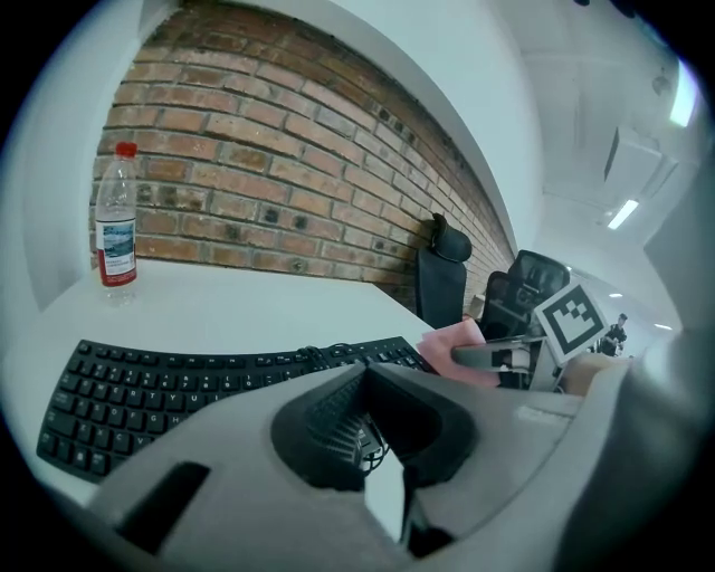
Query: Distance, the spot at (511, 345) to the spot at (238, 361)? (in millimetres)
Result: 293 millimetres
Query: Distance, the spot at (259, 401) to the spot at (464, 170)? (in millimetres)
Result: 1069 millimetres
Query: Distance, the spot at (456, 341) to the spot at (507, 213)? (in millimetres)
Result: 1259 millimetres
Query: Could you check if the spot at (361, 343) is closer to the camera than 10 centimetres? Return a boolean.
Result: False
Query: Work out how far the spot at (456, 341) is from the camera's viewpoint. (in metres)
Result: 0.221 metres
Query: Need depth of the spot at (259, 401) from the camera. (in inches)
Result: 2.2 inches
